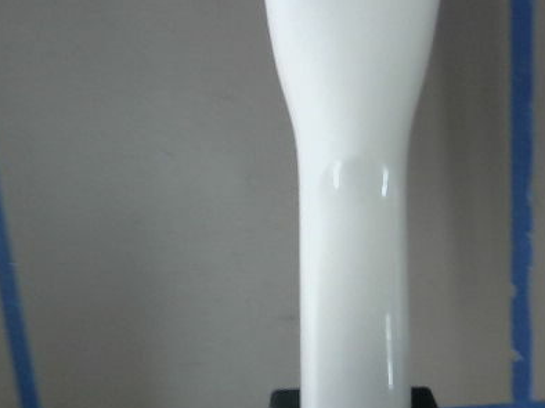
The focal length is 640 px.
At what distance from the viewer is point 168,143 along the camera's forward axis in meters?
0.271

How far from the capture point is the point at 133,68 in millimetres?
264

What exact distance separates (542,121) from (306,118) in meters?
0.157

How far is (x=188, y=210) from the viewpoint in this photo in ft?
0.911

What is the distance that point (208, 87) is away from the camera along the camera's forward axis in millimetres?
264

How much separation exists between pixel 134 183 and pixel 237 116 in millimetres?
53

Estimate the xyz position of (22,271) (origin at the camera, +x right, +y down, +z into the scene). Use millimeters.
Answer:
(-110, 30, 290)

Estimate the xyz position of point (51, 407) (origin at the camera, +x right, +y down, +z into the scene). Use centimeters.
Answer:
(-10.2, 9.5, 30.5)

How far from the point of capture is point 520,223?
27.2 cm

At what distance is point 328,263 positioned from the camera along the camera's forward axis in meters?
0.140

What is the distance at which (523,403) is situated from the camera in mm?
291

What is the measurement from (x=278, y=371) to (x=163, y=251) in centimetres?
7.7

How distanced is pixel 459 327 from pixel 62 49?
8.15 inches

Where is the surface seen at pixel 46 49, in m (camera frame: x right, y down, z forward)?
(-0.092, -0.063, 0.265)

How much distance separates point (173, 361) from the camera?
0.968 ft

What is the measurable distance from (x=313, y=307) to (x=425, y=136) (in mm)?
144

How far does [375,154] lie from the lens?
14.0 centimetres

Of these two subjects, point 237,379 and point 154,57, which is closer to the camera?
point 154,57

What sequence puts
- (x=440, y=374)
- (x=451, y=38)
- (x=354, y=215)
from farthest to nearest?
1. (x=440, y=374)
2. (x=451, y=38)
3. (x=354, y=215)

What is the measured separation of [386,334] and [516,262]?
0.161 meters

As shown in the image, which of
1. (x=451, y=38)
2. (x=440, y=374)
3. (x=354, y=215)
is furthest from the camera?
(x=440, y=374)

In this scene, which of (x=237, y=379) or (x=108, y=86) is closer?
(x=108, y=86)

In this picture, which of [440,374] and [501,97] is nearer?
[501,97]
